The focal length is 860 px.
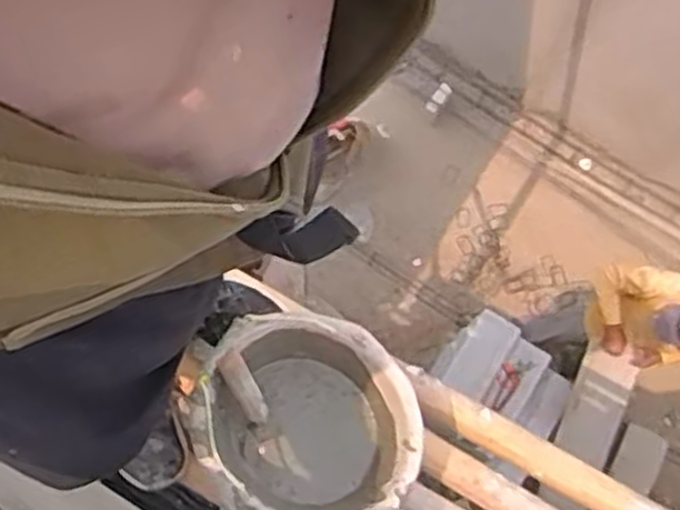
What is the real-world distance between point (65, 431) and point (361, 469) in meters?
0.668

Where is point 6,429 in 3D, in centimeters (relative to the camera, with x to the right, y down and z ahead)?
(-23.4, 12.2, 57.9)

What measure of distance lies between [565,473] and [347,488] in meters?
0.354

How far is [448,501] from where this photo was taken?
1277mm

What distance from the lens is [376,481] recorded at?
3.736 feet

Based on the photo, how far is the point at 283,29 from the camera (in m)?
0.300

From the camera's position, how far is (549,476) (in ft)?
4.384

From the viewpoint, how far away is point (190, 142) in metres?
0.283

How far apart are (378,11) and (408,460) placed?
87.0cm

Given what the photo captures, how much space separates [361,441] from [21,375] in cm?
73.9

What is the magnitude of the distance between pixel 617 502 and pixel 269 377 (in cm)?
54.0

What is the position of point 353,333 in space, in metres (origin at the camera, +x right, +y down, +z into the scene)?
(0.016, 0.103, 1.127)

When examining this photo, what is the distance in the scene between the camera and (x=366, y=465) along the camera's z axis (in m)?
1.202

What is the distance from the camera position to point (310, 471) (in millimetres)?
1202

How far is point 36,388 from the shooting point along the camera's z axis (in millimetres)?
556

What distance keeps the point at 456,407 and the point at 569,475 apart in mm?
198

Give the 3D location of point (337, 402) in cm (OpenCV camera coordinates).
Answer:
(-0.6, 21.1, 123.1)

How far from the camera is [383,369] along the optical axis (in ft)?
3.722
